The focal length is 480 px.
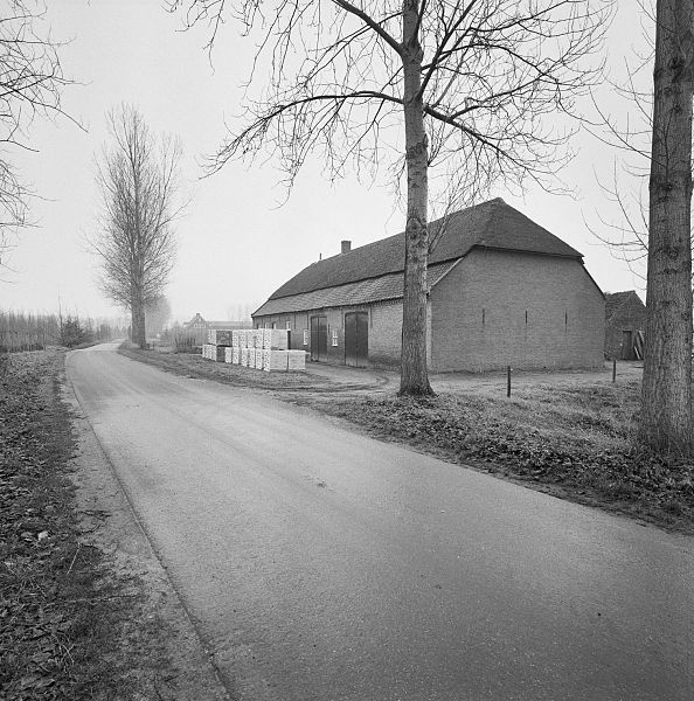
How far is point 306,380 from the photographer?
1834 centimetres

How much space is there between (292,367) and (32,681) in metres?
19.6

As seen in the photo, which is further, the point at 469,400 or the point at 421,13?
the point at 469,400

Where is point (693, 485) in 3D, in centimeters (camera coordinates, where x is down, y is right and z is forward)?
(138, 353, 486)

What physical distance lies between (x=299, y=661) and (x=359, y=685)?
0.35 m

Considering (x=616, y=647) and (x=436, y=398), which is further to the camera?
(x=436, y=398)

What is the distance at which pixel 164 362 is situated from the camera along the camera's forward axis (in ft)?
82.0

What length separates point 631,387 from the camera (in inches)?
655

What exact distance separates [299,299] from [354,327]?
38.1 feet

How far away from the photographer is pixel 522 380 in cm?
1944

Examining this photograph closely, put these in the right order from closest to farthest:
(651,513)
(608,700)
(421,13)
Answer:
(608,700) < (651,513) < (421,13)

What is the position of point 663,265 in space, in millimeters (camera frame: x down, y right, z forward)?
(-1039, 3876, 5852)

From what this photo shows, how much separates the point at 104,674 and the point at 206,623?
575 millimetres

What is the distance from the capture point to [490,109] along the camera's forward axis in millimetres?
10930

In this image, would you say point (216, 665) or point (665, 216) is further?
point (665, 216)

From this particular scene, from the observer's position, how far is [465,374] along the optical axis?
21.6 meters

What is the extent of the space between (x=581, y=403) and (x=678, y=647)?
12.5m

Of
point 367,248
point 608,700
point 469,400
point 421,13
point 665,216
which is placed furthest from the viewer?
point 367,248

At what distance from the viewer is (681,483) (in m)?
4.96

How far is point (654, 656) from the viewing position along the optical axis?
2.51 m

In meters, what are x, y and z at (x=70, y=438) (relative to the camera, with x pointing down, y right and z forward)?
(1.40, -4.38, 7.57)

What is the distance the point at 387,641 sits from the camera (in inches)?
103

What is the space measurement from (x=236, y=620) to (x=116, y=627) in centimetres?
68
